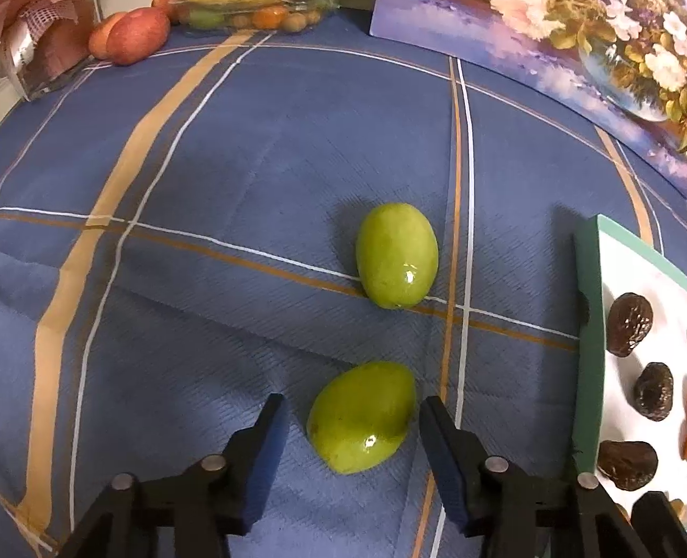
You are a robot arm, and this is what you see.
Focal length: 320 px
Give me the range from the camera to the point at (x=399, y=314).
It's roughly 6.2 inches from the lens.
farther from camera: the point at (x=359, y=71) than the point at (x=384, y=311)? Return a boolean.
True
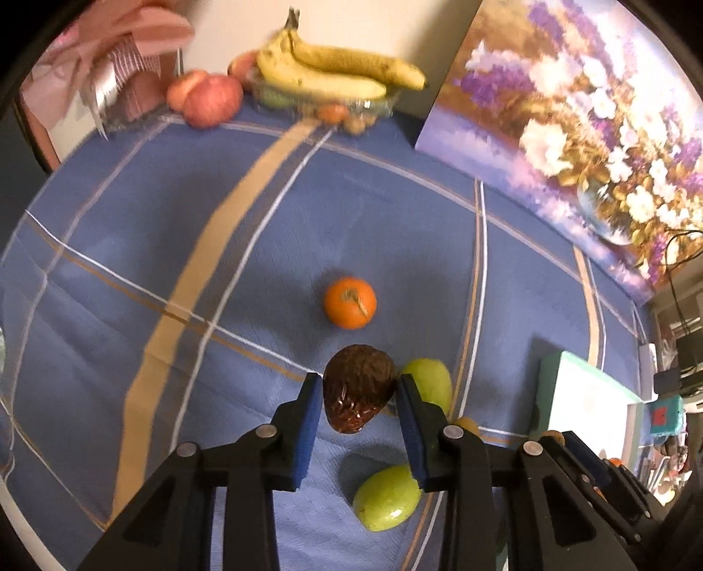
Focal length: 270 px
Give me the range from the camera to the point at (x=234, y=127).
It's roughly 9.8 inches from the lens.
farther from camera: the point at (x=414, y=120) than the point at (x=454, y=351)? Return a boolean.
True
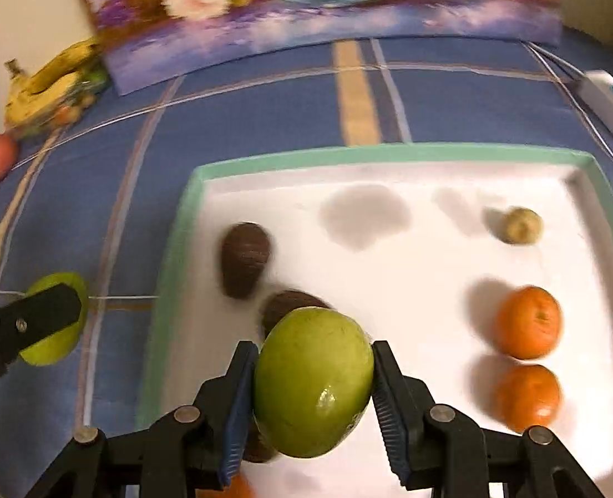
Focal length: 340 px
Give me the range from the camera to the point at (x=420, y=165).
It's roughly 8.4 inches from the lens.
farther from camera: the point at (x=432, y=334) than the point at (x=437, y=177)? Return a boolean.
False
